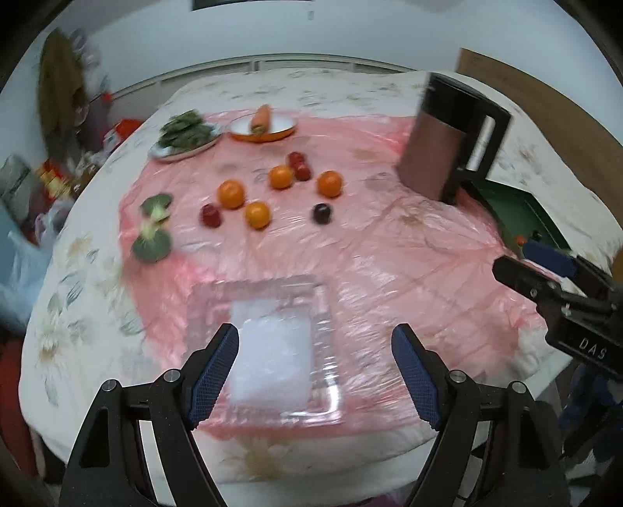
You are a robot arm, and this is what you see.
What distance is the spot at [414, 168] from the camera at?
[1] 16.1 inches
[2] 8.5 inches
[1] 16.1 inches
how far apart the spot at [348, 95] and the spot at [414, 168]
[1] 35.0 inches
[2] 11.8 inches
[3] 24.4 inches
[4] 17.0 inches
[3] 24.4 inches
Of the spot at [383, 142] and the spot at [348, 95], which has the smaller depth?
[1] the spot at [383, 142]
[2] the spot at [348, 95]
[1] the spot at [383, 142]
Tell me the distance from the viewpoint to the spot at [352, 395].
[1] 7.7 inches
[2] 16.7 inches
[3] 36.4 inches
[1] 7.7 inches
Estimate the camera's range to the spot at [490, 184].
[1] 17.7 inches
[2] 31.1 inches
[1] 17.7 inches
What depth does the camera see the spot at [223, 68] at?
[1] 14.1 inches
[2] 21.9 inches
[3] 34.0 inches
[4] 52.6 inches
[4] 52.6 inches
